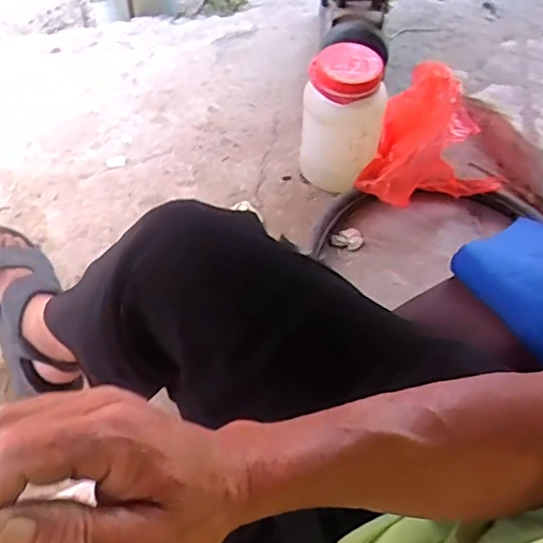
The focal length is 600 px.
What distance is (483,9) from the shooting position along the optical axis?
5.968 feet

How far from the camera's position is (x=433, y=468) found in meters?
0.35

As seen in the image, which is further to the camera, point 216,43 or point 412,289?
point 216,43

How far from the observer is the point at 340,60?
114.8 centimetres

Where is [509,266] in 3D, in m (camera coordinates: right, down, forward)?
(0.277, -0.006, 0.696)

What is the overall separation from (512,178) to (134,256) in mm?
1131

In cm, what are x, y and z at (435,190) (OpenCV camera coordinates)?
(35.0, -17.4, 128.2)

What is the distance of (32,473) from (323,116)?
105.2 cm

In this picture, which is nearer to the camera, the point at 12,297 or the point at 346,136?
the point at 12,297

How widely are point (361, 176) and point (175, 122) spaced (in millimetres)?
489

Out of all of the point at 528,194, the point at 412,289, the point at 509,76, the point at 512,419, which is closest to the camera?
the point at 512,419

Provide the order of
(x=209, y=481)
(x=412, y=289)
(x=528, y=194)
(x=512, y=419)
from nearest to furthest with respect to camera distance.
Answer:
1. (x=209, y=481)
2. (x=512, y=419)
3. (x=412, y=289)
4. (x=528, y=194)

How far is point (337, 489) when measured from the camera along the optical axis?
32.8cm

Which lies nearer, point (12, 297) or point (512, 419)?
point (512, 419)

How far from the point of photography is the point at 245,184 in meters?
1.34

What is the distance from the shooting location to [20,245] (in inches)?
33.98

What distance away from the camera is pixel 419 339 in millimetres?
483

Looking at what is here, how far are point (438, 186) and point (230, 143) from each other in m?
0.49

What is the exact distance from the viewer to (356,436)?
1.071 ft

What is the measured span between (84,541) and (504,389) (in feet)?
0.87

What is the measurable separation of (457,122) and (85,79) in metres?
0.94

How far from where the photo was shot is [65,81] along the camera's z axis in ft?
5.03

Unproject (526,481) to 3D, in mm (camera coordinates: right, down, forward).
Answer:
(152, 126, 359)
